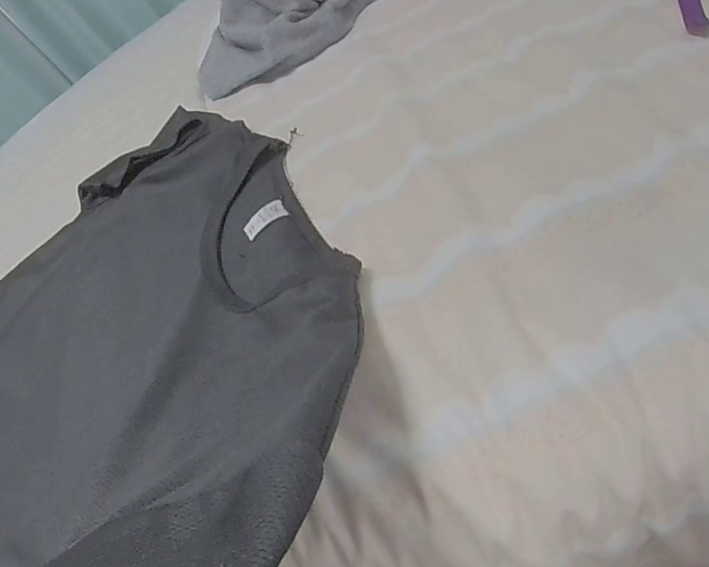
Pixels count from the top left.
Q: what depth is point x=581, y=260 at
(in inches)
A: 8.1in from the camera.
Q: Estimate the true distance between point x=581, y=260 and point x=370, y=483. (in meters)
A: I get 0.132m.
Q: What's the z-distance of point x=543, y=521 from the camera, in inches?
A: About 6.2in from the camera.
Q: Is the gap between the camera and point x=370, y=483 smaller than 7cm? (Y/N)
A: N.
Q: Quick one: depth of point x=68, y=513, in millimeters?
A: The camera is 182mm from point x=68, y=513.
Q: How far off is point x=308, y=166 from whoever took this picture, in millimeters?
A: Approximately 337mm.
